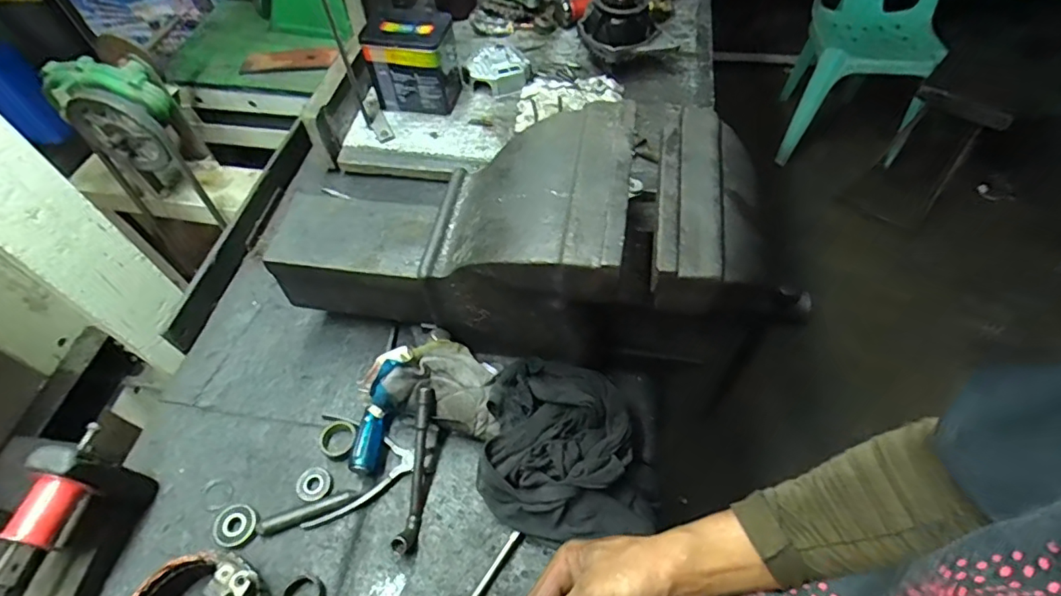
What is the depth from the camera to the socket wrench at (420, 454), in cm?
54.8
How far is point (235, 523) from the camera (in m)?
0.544
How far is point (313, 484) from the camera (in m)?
0.567
